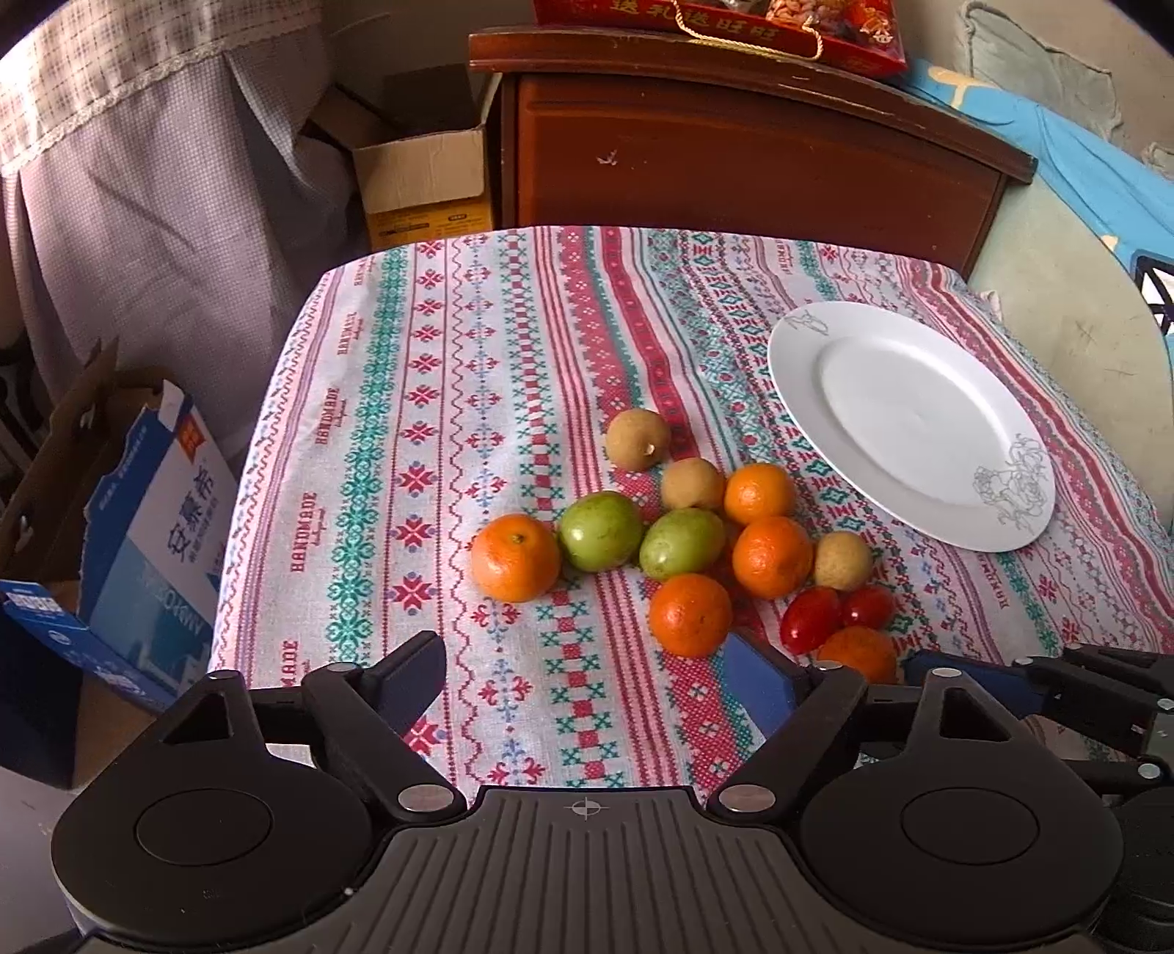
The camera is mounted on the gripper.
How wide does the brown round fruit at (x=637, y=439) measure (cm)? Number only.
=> 3
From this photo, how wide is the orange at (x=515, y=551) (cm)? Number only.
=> 3
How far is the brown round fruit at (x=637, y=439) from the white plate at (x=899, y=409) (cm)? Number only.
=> 18
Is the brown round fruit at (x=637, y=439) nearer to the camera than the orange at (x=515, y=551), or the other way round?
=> orange
